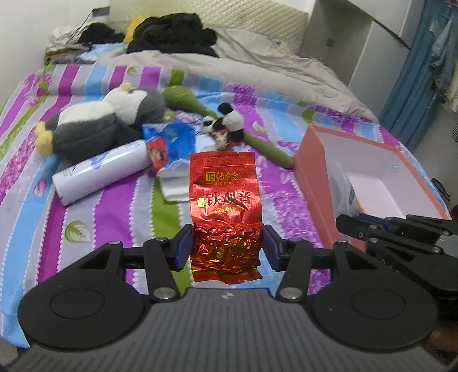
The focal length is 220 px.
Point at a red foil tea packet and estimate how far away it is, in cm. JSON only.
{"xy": [225, 200], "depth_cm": 15.7}
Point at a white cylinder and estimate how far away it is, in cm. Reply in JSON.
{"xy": [97, 172], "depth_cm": 32.9}
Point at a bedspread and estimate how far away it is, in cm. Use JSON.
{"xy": [139, 215], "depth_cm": 32.4}
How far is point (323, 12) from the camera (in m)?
1.510
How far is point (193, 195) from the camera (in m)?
0.155
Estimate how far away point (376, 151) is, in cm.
50.8
